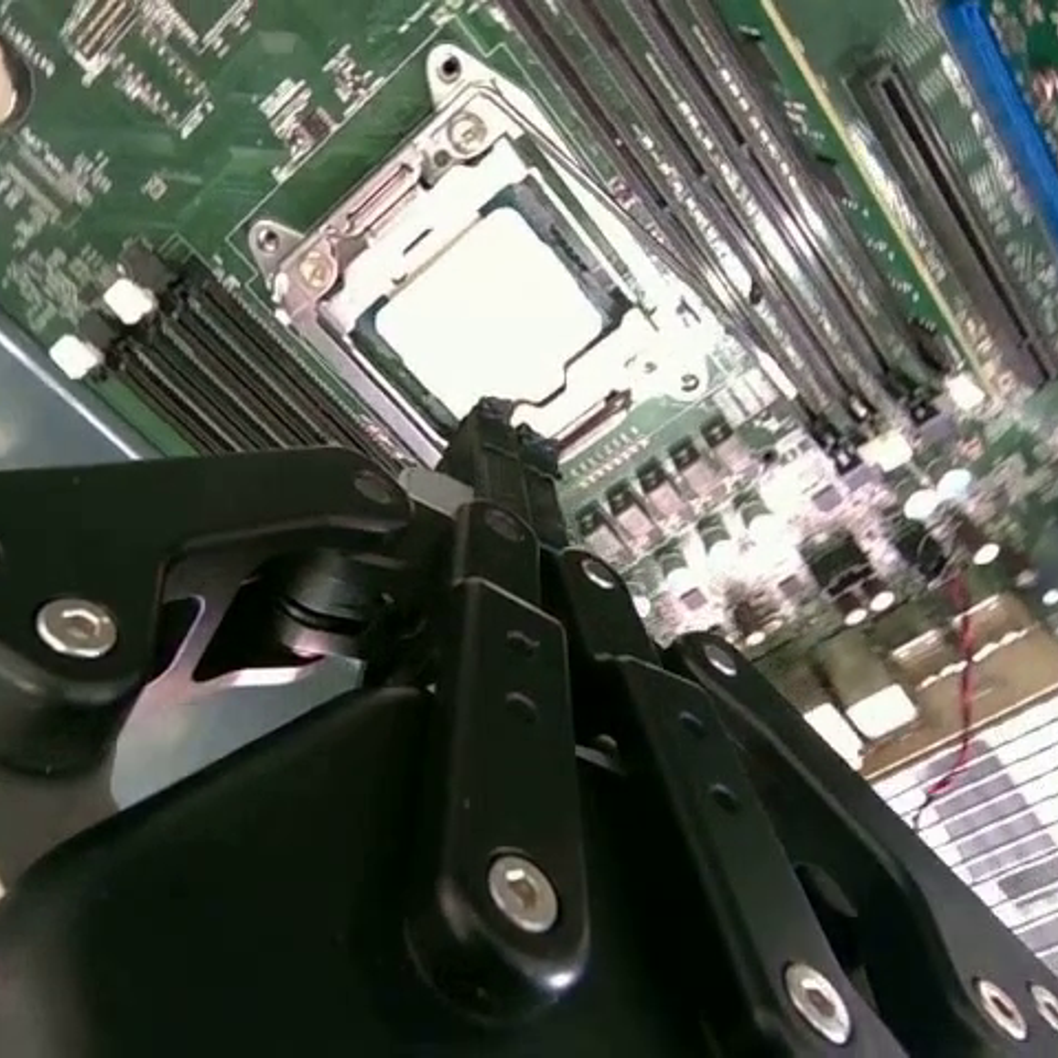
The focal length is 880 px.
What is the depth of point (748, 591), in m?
0.253
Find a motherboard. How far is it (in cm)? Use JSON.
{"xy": [790, 258], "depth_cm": 20.3}
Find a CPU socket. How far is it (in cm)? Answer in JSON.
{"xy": [474, 274], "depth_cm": 20.1}
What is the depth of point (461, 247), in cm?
19.8
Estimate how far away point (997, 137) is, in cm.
19.0
